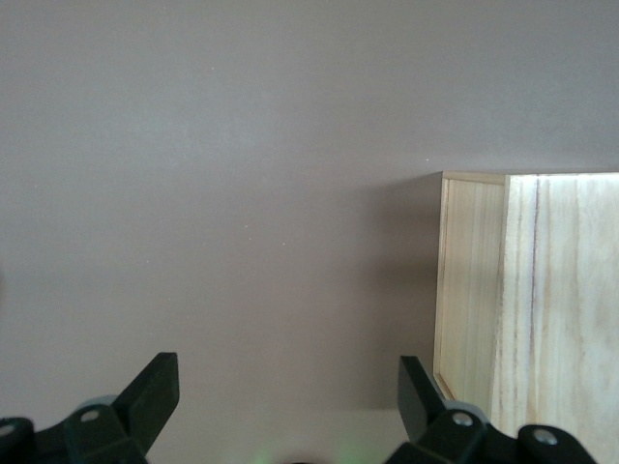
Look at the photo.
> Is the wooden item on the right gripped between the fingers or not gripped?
Not gripped
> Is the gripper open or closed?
The gripper is open.
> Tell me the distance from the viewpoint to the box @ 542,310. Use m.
About 0.395 meters.
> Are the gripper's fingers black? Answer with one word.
Yes
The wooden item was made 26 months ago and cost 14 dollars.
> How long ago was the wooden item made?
The wooden item was made 26 months ago.
